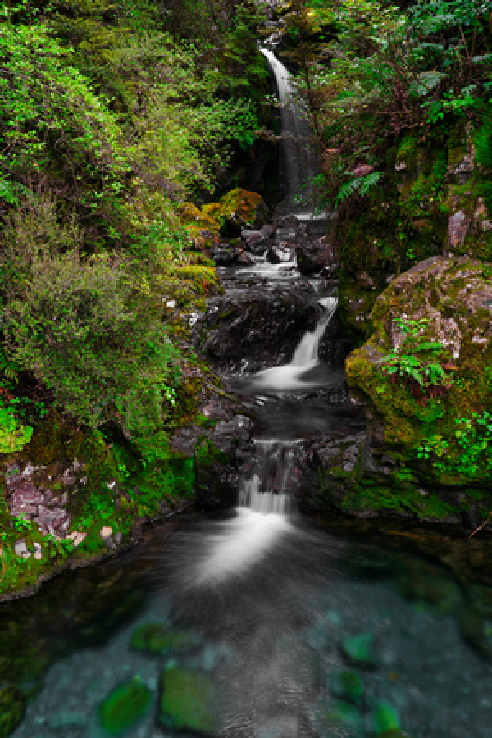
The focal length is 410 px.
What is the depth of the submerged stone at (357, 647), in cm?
341.0
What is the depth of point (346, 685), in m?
3.123
